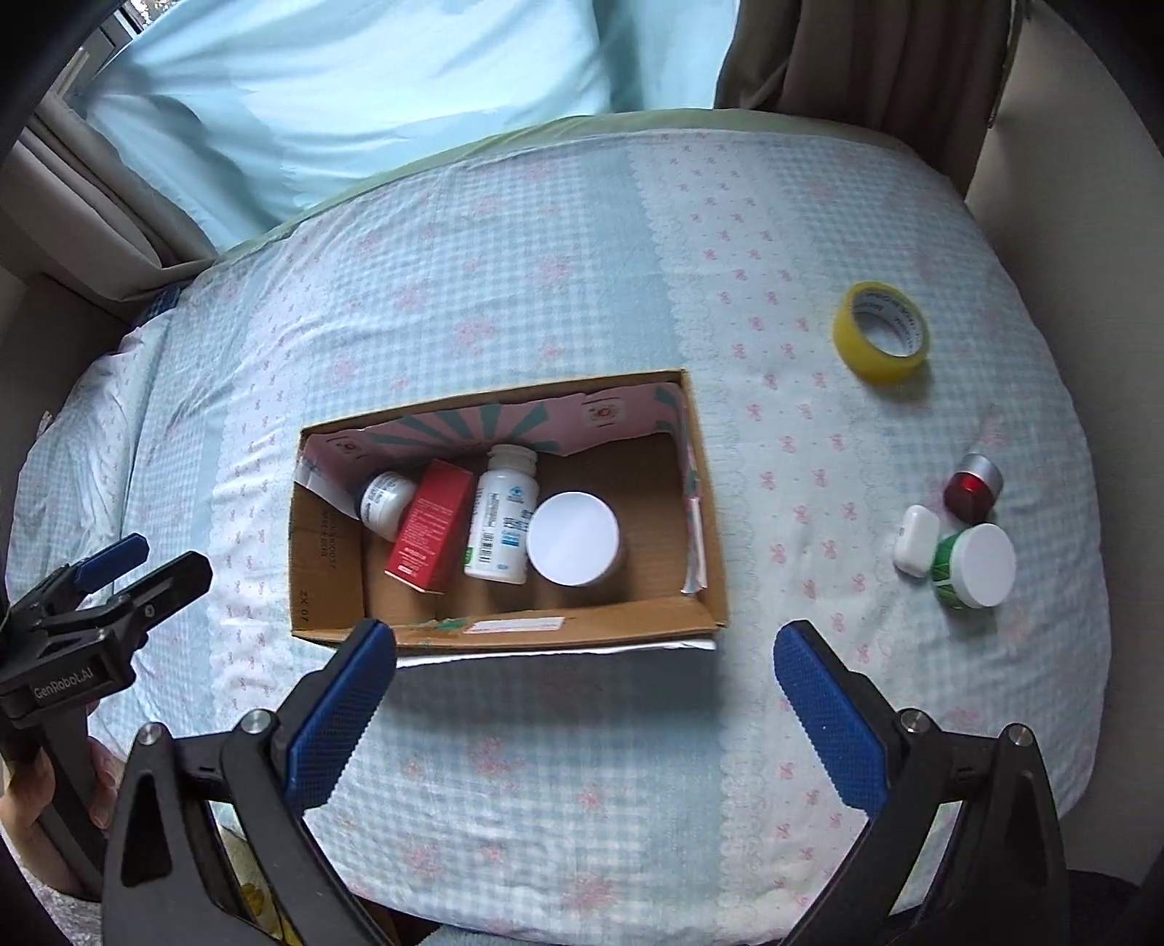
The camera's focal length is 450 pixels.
- Give me the depth of the bedspread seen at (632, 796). (in cm) Return JSON.
- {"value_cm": 29.9}
- Is the breadth of the white round lid seen at (572, 543) smaller than 10 centimetres? Return JSON.
- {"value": true}
- Using depth, how far is the white round lid seen at (572, 543) from the bedspread seen at (632, 796)? (in cm) Return JSON.
- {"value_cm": 21.4}
- Give the depth of the cardboard box seen at (656, 487) relative to the camera. (in cm) Return JSON.
- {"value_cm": 35.8}
- I'd like the distance from the camera to the white round lid seen at (572, 543). (in cm) Return JSON.
- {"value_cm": 32.0}
